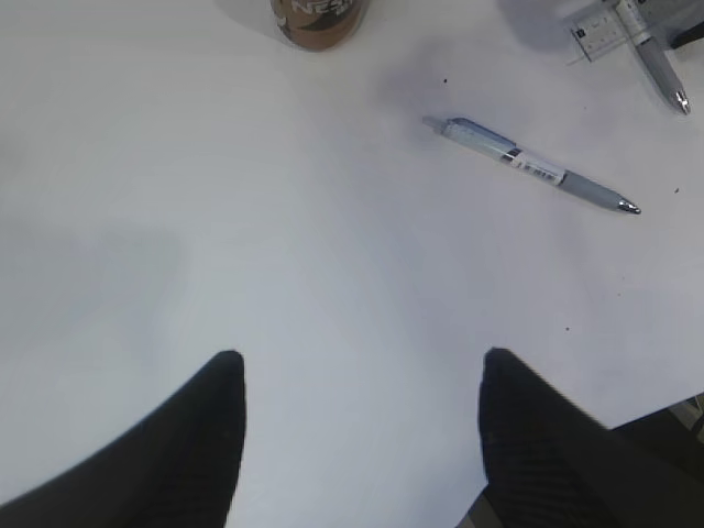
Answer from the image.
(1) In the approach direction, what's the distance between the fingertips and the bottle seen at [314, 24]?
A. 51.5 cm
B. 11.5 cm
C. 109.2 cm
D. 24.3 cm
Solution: D. 24.3 cm
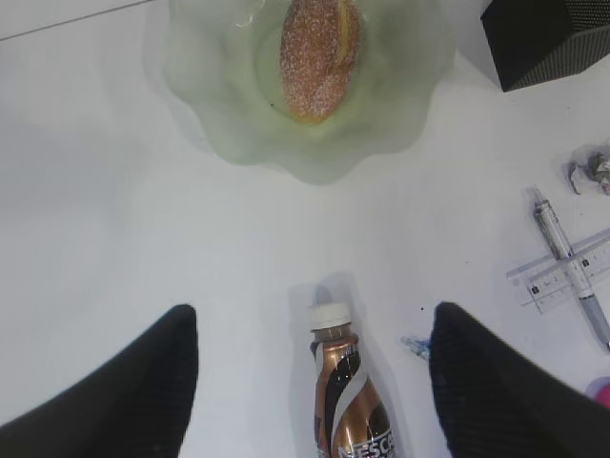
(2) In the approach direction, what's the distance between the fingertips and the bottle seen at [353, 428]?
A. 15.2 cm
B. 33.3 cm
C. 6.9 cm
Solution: A. 15.2 cm
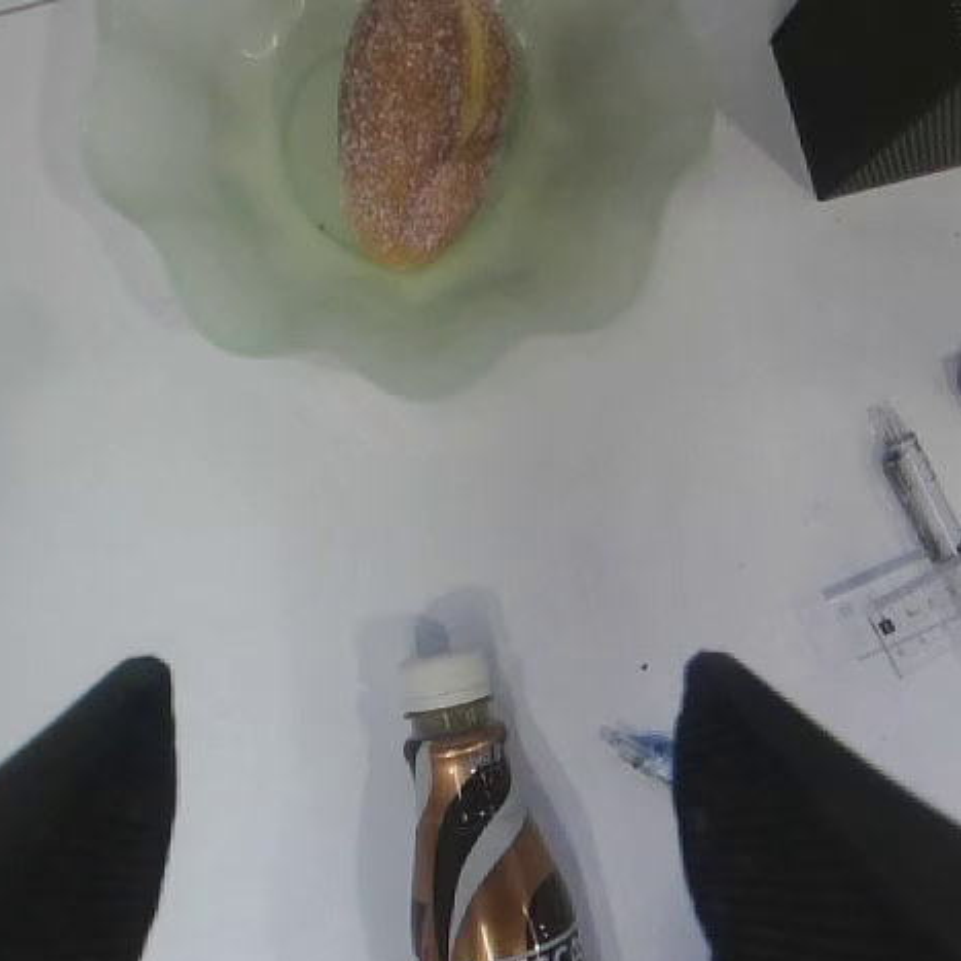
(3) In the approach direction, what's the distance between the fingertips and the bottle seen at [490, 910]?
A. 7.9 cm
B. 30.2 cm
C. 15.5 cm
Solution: C. 15.5 cm
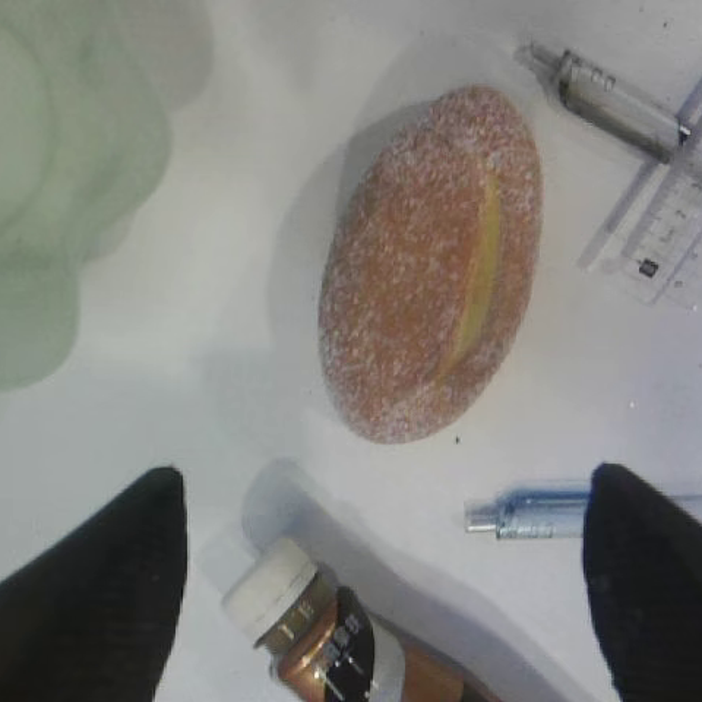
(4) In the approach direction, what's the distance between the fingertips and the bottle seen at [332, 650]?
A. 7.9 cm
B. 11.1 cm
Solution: A. 7.9 cm
